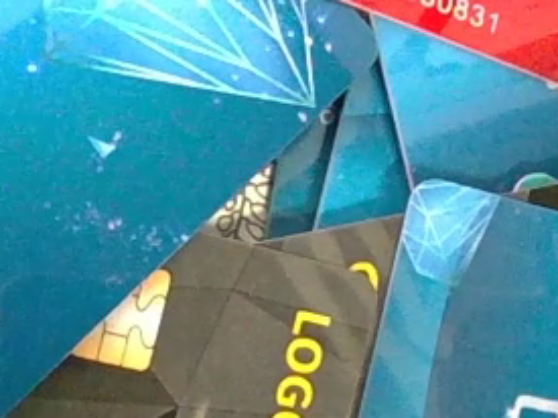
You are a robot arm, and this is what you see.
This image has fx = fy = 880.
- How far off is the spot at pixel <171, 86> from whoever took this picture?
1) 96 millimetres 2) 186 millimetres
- 1
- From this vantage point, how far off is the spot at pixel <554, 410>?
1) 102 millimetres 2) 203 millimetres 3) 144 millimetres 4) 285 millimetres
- 1
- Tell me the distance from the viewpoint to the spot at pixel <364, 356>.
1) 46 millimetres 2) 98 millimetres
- 2
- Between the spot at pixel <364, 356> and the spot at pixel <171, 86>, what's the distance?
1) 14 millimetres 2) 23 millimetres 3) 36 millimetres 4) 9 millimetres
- 3
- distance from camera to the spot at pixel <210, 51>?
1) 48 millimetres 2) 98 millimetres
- 2
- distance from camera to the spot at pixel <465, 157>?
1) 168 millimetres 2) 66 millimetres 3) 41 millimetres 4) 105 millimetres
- 4
